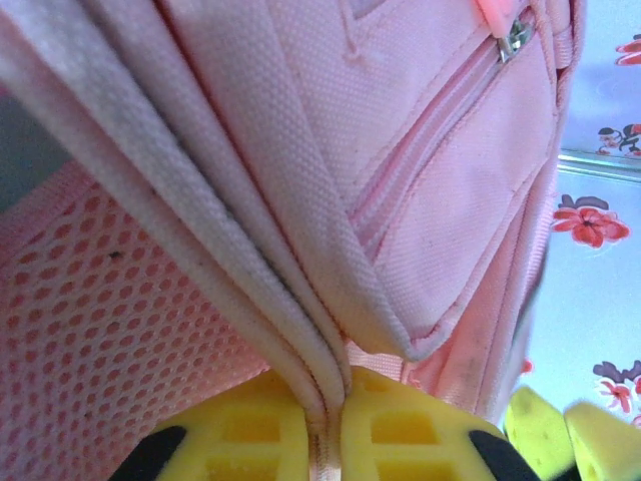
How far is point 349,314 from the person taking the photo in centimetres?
7.9

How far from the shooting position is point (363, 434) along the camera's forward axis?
0.063 metres

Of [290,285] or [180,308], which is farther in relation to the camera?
[180,308]

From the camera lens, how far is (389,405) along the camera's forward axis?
0.072 metres

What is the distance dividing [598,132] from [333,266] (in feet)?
2.296

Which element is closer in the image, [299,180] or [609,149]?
[299,180]

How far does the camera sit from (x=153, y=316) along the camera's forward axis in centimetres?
9.1

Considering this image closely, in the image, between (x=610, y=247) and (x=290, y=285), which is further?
(x=610, y=247)

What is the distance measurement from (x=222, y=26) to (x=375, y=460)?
0.066 metres

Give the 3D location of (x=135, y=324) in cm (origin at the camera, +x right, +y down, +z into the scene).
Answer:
(-4.2, 1.9, 9.0)

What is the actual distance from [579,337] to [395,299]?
0.693 metres

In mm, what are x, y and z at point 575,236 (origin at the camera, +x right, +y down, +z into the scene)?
(440, -6, 674)

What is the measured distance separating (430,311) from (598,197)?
2.372ft

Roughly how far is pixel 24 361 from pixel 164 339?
27 millimetres

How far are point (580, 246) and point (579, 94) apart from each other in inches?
10.55

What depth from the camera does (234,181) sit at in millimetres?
62

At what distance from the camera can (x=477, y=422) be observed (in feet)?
0.215

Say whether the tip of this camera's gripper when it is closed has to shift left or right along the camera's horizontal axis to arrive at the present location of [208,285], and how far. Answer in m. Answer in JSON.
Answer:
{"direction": "left", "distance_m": 0.019}

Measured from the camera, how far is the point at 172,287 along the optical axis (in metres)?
0.090

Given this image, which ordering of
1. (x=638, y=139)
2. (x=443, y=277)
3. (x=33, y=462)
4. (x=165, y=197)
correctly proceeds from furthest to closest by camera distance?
(x=638, y=139), (x=443, y=277), (x=33, y=462), (x=165, y=197)

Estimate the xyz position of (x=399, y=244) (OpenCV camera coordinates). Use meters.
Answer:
(0.021, 0.001, 0.103)

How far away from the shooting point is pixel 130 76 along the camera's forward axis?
0.052m

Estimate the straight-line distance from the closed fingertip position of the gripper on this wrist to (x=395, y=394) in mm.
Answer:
24

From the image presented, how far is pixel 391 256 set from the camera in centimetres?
10.1

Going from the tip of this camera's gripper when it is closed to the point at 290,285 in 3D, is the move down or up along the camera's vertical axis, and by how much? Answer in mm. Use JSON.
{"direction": "up", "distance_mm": 22}

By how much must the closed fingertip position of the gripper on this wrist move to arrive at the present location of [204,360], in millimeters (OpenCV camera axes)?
(-31, 1, 5)

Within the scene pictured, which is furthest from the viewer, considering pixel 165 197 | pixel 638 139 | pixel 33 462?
pixel 638 139
